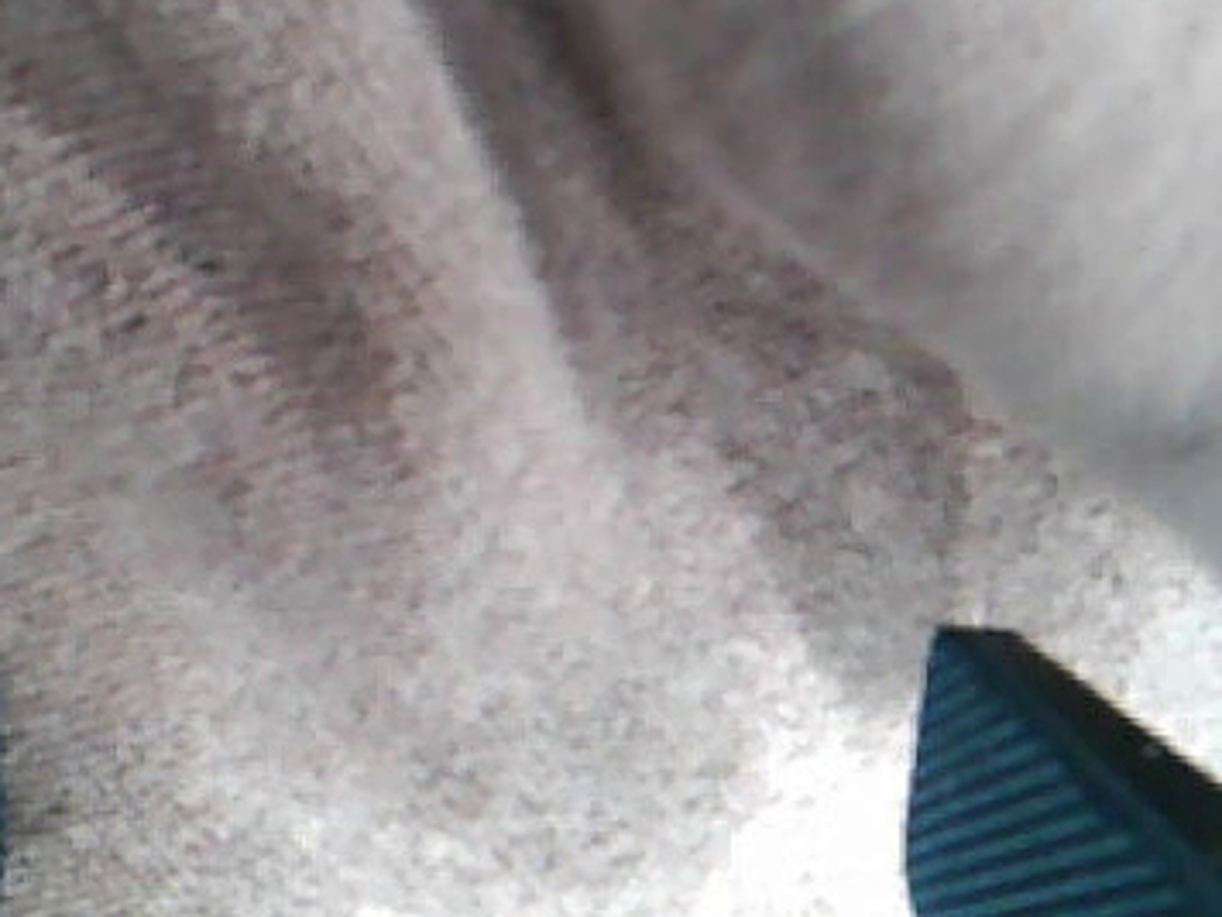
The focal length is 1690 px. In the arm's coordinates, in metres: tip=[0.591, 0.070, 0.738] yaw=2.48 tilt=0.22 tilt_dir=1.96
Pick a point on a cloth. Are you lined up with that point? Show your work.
Cloth: at (389, 352)
Where the gripper would land: (431, 707)
Error right in the image ≈ -0.004 m
Error up in the image ≈ 0.029 m
Image right, in the arm's axes = (cos(yaw), sin(yaw)) = (cos(2.48), sin(2.48)) = (-0.789, 0.614)
Image up, in the arm's axes = (-sin(yaw), cos(yaw)) = (-0.614, -0.789)
Move = error right × image right + error up × image up = -0.004 × (-0.789, 0.614) + 0.029 × (-0.614, -0.789) = (-0.015, -0.025) m
Target = tip + move = (0.591, 0.070) + (-0.015, -0.025) = (0.576, 0.045) m
Distance to move = √((-0.015)² + (-0.025)²) = 0.029 m
Lined up (within 0.02 m)? 0.029 ≥ 0.02, so no
